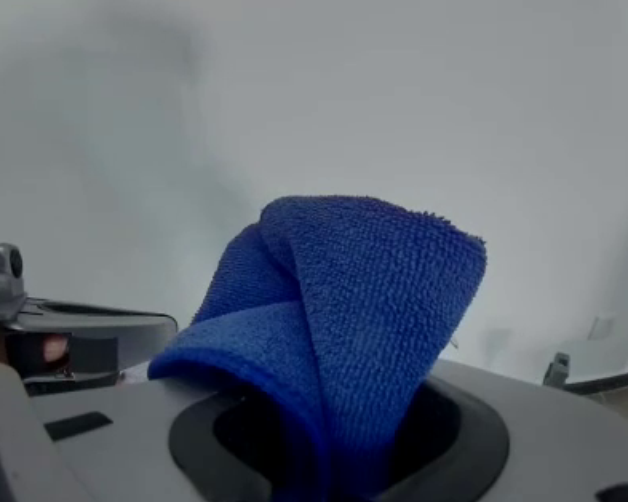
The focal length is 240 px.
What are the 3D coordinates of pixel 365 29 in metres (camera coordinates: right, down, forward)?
(0.105, -0.511, 0.421)

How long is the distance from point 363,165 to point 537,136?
422mm

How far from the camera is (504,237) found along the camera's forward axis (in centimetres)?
48.8

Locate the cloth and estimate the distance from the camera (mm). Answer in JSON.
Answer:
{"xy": [349, 307], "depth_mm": 73}

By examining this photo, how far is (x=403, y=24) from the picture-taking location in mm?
385

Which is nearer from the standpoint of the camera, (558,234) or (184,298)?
(558,234)

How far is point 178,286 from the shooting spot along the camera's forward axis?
2.441ft

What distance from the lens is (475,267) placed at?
0.07 m

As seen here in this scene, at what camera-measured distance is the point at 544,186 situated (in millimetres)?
402

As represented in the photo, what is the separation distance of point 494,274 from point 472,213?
183 millimetres

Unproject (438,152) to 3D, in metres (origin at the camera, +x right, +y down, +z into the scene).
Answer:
(0.282, -0.224, 0.477)

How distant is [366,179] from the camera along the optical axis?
569mm

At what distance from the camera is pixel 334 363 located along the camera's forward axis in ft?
0.23

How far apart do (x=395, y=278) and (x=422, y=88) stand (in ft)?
1.83

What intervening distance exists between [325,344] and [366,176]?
1.808 feet

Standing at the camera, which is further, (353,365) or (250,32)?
(250,32)

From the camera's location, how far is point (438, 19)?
0.35m
